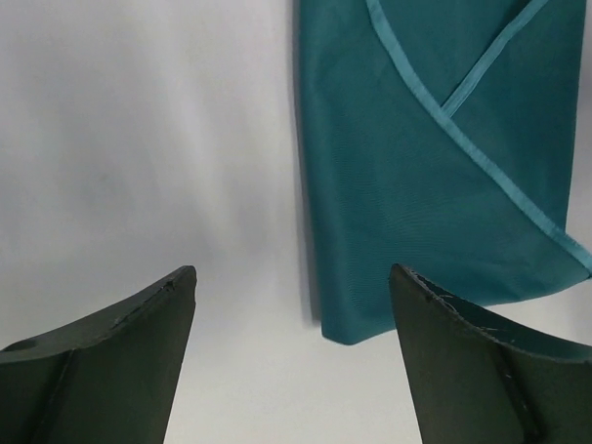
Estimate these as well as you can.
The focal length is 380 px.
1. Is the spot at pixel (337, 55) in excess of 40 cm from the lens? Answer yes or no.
No.
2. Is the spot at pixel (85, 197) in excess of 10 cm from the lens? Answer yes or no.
Yes.
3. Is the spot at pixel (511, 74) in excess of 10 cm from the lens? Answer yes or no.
Yes.
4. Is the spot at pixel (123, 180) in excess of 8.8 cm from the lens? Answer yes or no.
Yes.
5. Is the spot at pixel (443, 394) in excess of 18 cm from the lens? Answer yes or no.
No.
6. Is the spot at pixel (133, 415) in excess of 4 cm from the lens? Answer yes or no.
Yes.
